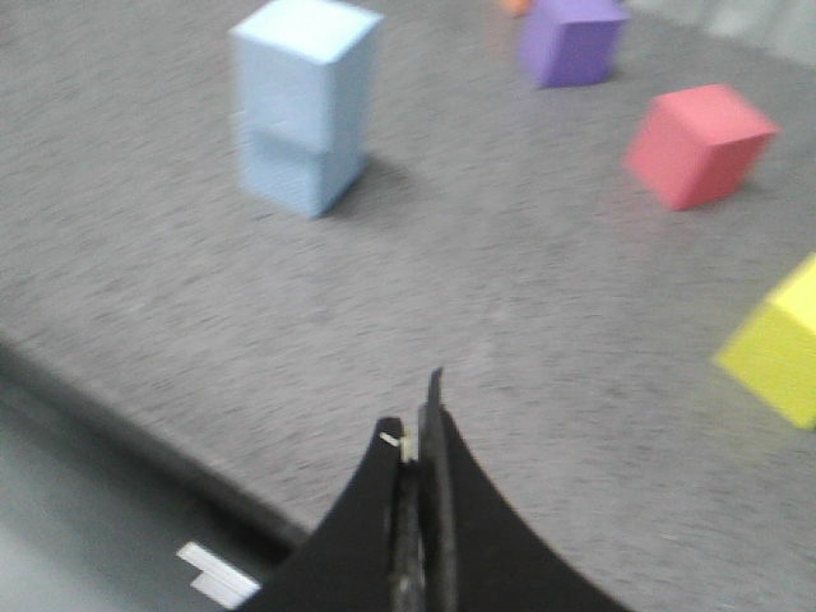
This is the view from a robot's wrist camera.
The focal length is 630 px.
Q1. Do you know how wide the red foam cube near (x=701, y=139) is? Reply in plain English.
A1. Side to side, the width of the red foam cube near (x=701, y=139) is about 0.087 meters.

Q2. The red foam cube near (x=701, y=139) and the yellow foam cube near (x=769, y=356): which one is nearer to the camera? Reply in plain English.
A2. Between the red foam cube near (x=701, y=139) and the yellow foam cube near (x=769, y=356), the one that comes first in depth is the yellow foam cube.

